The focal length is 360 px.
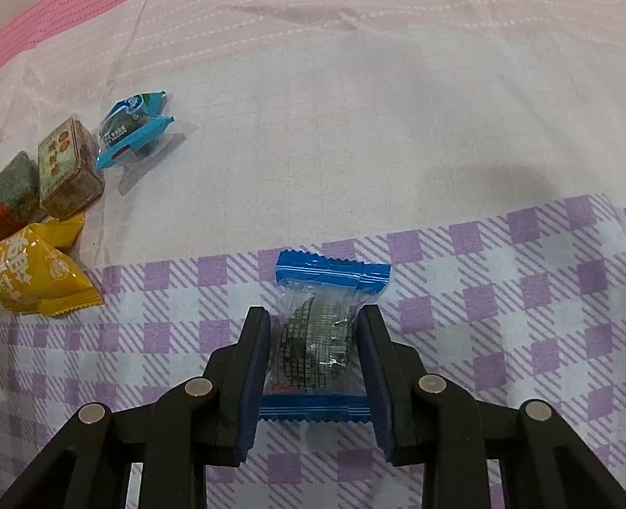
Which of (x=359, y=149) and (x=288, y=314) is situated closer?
(x=288, y=314)

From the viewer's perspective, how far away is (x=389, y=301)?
127mm

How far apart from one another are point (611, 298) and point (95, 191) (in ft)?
0.771

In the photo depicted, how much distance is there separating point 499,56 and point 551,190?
0.266 ft

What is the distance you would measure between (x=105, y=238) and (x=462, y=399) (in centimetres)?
15.8

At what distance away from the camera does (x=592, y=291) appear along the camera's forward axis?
110 mm

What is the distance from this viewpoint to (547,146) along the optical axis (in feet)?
0.443

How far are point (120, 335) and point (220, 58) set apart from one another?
0.497 feet

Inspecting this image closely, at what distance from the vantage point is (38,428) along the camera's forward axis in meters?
0.127

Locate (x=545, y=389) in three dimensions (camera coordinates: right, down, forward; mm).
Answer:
(86, 52, 108)

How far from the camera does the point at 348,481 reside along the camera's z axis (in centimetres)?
10.9

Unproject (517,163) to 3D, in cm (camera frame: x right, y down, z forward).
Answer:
(8.8, -3.8, 13.5)

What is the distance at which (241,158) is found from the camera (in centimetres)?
15.2

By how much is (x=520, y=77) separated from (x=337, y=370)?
0.165 meters

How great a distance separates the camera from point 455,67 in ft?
0.503

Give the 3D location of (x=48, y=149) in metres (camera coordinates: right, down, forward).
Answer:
(-0.140, -0.053, 0.148)

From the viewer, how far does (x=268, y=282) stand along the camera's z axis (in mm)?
135

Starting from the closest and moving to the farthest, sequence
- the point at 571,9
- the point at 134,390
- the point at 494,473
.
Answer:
the point at 494,473
the point at 134,390
the point at 571,9

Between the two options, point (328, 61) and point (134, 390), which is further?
point (328, 61)

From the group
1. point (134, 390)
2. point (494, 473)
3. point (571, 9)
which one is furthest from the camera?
point (571, 9)

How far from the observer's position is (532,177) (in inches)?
5.19

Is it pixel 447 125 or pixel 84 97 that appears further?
pixel 84 97

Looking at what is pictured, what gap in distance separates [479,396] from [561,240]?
6.7cm
